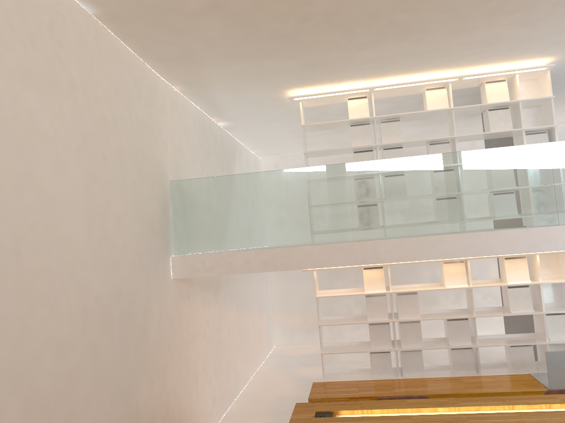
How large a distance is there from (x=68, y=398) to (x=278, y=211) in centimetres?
249

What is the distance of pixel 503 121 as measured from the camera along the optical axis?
5656mm

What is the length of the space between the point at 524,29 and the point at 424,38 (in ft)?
3.06

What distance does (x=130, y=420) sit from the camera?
12.3 feet

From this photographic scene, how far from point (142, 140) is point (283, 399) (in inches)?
159

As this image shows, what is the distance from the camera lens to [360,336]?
9747 mm

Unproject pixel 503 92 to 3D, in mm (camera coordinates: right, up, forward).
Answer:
(2563, 1385, 5675)

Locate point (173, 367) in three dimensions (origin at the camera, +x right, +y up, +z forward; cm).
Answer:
(-104, -149, 466)

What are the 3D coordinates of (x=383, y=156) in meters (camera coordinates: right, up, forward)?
(1.21, 0.66, 5.84)

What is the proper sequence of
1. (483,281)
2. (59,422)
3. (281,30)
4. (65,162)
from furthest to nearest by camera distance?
1. (483,281)
2. (281,30)
3. (65,162)
4. (59,422)

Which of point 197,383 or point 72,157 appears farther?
point 197,383

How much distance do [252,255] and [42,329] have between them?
221cm

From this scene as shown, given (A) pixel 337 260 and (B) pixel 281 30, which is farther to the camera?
(A) pixel 337 260

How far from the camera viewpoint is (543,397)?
252cm

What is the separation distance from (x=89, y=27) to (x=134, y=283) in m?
2.01

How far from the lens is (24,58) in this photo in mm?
2866

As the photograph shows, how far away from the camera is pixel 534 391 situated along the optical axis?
433 cm

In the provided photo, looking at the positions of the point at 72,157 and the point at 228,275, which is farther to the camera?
the point at 228,275

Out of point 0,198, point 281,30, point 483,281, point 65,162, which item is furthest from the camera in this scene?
point 483,281

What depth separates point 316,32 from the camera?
431 centimetres

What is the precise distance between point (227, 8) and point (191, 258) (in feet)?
7.60

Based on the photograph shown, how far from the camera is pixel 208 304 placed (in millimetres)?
5913

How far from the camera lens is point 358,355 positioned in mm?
8665
